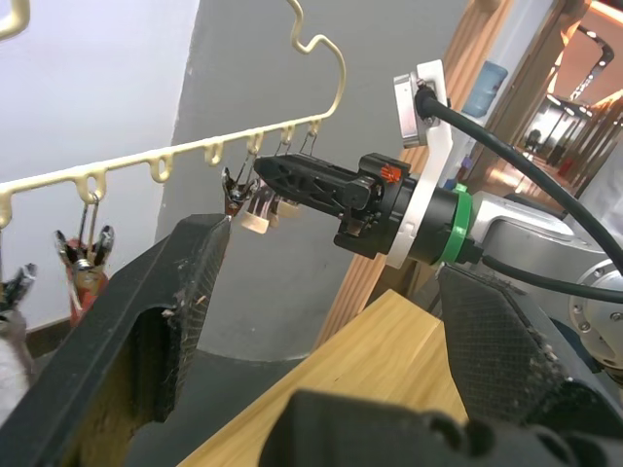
Estimate depth: the spot at pixel 165,378. Answer in a sentence.

The depth is 67 mm.

In three-dimensional space, how far apart are the spot at pixel 491,282 and the spot at pixel 401,331? Answer in a sentence.

It's about 438 mm.

Quick one: the spot at pixel 22,439 or the spot at pixel 491,282, which is farther out from the camera? Answer in a sentence.

The spot at pixel 491,282 is the more distant one.

In terms of distance from the camera, by what margin does the spot at pixel 320,165 exceed the spot at pixel 494,372? Tell me briefly.

Around 153 mm deeper.

I want to know how far the spot at pixel 373,206 is from the camera. Tell me briefly.

Roughly 222 mm.

distance from camera to the spot at pixel 401,331? Tell me briefly.

Maybe 497 mm.

Distance, the spot at pixel 494,372 to the spot at pixel 22,439? Tell me briefly.

Somewhere around 76 mm.

